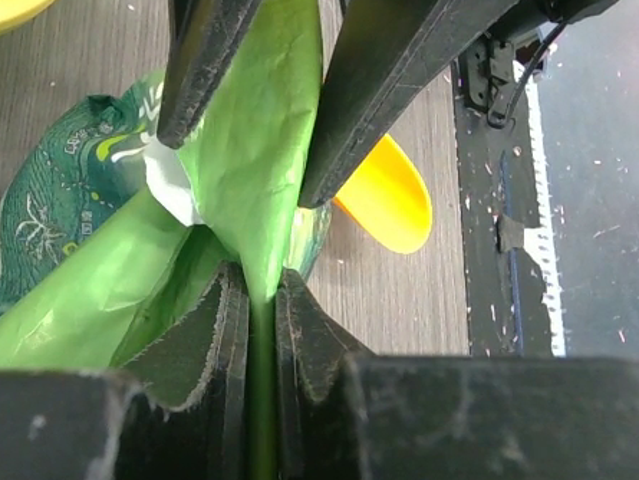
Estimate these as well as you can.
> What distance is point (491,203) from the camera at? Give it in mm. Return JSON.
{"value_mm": 509}
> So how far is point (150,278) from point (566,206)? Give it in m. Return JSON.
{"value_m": 0.524}
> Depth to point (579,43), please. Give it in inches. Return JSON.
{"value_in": 26.2}
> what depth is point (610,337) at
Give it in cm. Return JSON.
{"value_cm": 58.2}
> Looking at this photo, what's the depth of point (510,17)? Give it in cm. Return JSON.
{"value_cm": 51.2}
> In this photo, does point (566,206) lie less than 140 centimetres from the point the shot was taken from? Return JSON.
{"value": true}
